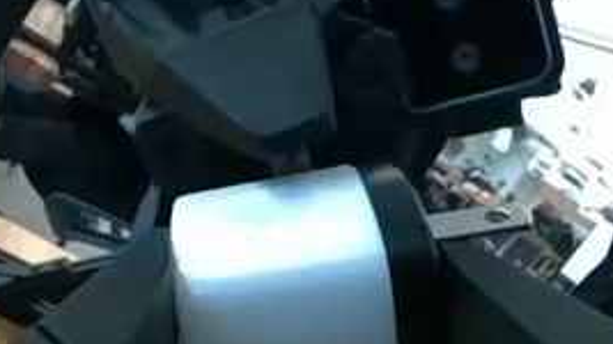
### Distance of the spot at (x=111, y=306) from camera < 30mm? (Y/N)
N

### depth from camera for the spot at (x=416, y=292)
Maybe 97mm.

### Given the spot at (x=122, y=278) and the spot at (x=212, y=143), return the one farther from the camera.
The farther one is the spot at (x=212, y=143).

